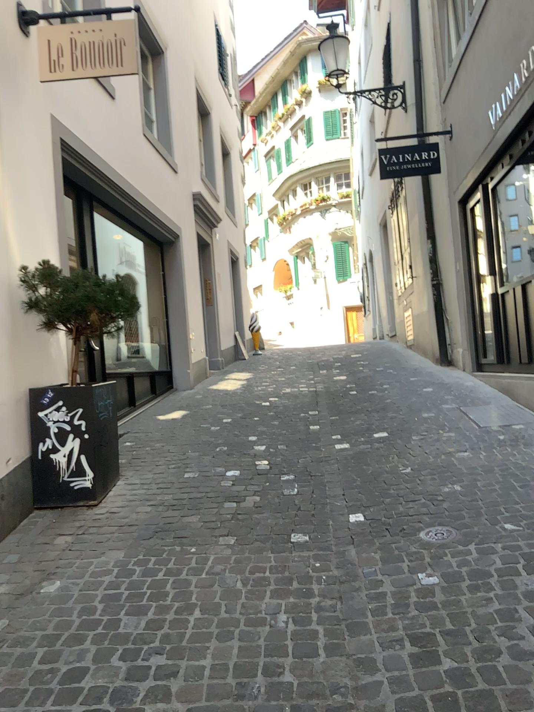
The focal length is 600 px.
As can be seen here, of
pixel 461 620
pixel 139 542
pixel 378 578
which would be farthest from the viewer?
pixel 139 542

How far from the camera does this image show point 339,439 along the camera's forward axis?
4867mm

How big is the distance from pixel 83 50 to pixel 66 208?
4.05ft

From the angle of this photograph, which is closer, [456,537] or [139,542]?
[456,537]

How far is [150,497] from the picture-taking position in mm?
3811

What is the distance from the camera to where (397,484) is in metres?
3.71

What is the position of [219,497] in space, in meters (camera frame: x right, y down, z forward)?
(-0.30, 0.90, 3.73)

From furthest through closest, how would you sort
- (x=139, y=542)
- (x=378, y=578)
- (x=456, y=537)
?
(x=139, y=542)
(x=456, y=537)
(x=378, y=578)

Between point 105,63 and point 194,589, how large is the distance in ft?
11.7

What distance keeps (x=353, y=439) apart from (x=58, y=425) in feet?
7.50

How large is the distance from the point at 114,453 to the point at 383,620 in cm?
239

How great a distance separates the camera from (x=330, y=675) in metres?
1.96

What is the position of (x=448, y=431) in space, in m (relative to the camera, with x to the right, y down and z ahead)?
(1.42, 0.61, 4.73)

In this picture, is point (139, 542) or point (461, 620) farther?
point (139, 542)

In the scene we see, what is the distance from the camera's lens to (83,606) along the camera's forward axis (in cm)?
250

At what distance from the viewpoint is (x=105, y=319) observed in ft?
13.0

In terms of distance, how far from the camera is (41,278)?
3.71m

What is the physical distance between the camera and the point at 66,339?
4.48 meters

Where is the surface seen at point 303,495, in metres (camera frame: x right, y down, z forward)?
(0.22, 0.87, 3.69)

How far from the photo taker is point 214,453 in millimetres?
4738

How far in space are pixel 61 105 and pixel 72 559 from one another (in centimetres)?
349

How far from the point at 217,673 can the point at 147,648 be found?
1.04ft
